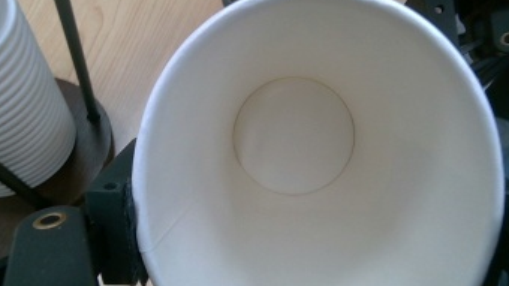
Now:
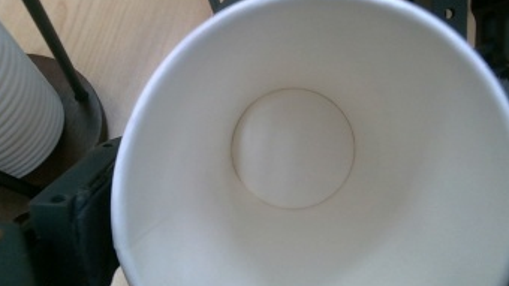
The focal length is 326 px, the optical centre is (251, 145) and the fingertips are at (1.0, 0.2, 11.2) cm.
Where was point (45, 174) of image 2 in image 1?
[54, 186]
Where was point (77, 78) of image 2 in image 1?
[93, 99]
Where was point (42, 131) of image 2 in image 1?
[58, 144]
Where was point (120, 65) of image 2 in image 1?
[130, 91]
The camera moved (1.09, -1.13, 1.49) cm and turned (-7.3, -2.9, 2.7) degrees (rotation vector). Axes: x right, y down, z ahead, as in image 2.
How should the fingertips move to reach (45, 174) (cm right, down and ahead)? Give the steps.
Same point in image 1: (54, 186)
Lens distortion: small
With the camera's turn undone = (54, 186) rotated by (7.3, 2.9, -2.7) degrees = (79, 152)
Parallax in x = 79 - 45 = 34 px
Pixels from centre = 79 - 251 = -172 px
Depth = (focal length * move right - pixels from centre * move ahead) / parallax = (326 * 1.09 - (-172) * 1.49) / 34 = (355.34 - (-256.28)) / 34 = 611.62 / 34 = 18.0 cm
Right of the camera = (x - centre x) * depth / focal length = (45 - 251) * 18.0 / 326 = -11.4 cm
Down from the camera = (y - centre y) * depth / focal length = (174 - 145) * 18.0 / 326 = 1.6 cm
From the fingertips = (right, down, depth) - fingertips = (-11.4, 1.6, 18.0) - (1.0, 0.2, 11.2) = (-12.4, 1.4, 6.8) cm
If I closed now, would that point be between the fingertips? no
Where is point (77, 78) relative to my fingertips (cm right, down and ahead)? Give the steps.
Same point in image 1: (93, 99)
Lens distortion: small
With the camera's turn undone = (93, 99) rotated by (7.3, 2.9, -2.7) degrees = (106, 64)
Parallax in x = 106 - 77 = 29 px
Pixels from centre = 106 - 251 = -145 px
Depth = (focal length * move right - pixels from centre * move ahead) / parallax = (326 * 1.09 - (-145) * 1.49) / 29 = (355.34 - (-216.05)) / 29 = 571.39 / 29 = 19.7 cm
Right of the camera = (x - centre x) * depth / focal length = (77 - 251) * 19.7 / 326 = -10.5 cm
Down from the camera = (y - centre y) * depth / focal length = (78 - 145) * 19.7 / 326 = -4.0 cm
From the fingertips = (right, down, depth) - fingertips = (-10.5, -4.0, 19.7) - (1.0, 0.2, 11.2) = (-11.5, -4.2, 8.5) cm
If I closed now, would that point be between the fingertips? no
